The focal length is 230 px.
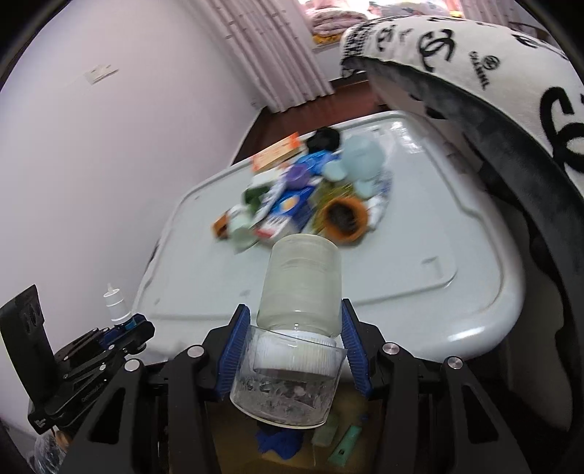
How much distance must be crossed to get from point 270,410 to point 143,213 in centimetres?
83.7

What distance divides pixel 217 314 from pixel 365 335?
242 millimetres

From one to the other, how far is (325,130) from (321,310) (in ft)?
1.105

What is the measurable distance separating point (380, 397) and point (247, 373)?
0.199 ft

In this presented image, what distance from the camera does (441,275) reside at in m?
0.182

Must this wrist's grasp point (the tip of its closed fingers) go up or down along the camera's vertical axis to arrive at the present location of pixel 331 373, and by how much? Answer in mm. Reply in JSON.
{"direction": "down", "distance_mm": 21}

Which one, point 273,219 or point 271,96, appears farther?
point 271,96

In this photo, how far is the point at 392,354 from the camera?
7.3 centimetres

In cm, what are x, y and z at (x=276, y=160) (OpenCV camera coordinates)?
(-3.5, -17.8, 41.3)

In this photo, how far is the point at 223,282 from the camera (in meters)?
0.315

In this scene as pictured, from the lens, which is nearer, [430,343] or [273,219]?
[430,343]

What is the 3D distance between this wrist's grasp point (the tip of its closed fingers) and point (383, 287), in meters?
0.115

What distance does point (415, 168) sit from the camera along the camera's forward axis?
26.8cm

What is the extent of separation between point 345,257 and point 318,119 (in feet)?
4.691

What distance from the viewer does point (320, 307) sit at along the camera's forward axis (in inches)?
4.26

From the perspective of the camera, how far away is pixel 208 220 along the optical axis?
43.9cm

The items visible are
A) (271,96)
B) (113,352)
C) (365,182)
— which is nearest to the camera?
(113,352)

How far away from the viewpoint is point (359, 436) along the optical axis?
350mm

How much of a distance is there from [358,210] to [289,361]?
0.175 m

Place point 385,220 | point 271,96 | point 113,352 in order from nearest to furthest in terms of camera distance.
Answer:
point 113,352
point 385,220
point 271,96

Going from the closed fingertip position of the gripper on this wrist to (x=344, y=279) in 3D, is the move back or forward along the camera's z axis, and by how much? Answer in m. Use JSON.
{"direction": "forward", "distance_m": 0.103}

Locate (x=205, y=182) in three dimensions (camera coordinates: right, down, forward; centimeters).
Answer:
(-23.6, -18.5, 54.8)

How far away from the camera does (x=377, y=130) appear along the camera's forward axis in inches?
13.87

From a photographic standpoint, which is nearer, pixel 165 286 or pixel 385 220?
pixel 385 220

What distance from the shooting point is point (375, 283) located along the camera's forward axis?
0.212m

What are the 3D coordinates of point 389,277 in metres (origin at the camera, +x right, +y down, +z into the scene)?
(0.094, 0.026, 0.209)

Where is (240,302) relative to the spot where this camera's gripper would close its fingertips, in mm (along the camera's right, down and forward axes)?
(-70, 28, 149)
